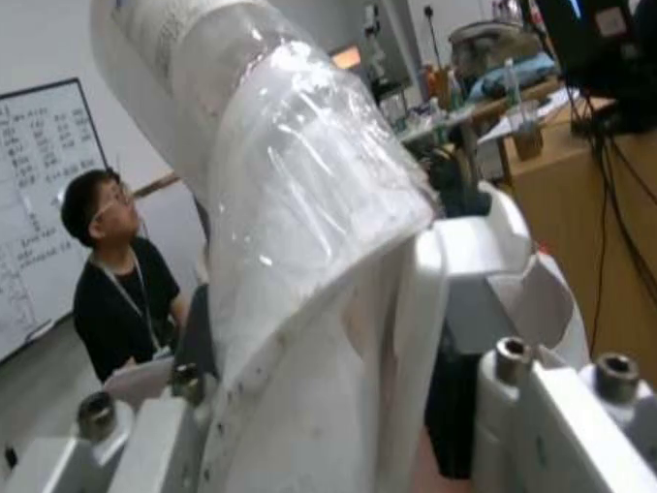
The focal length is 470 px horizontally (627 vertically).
[request] What distance is the spot at pixel (x=624, y=311) from the camera at? A rough figure will do.
[reply] 4 ft
[request] I want to know how far the spot at pixel (x=457, y=15) is from the camera. A rough figure will do.
[reply] 17 ft
[request] The spot at pixel (x=24, y=43) or the spot at pixel (x=152, y=174), farther from camera?
[reply] the spot at pixel (x=152, y=174)
[request] Compute the norm of the vector from the spot at pixel (x=457, y=15) to the spot at pixel (x=36, y=107). A rough figure will do.
[reply] 14 ft
[request] How far is the spot at pixel (x=36, y=107) from me, looking through this camera? A rough figure will do.
[reply] 7 ft
[request] Report the point-to-point distance between the spot at pixel (x=152, y=174) and the spot at pixel (x=24, y=43). A rough figure will do.
[reply] 3 ft
[request] Camera-to-spot at pixel (x=166, y=210) range? A rough figure will do.
[reply] 10 ft
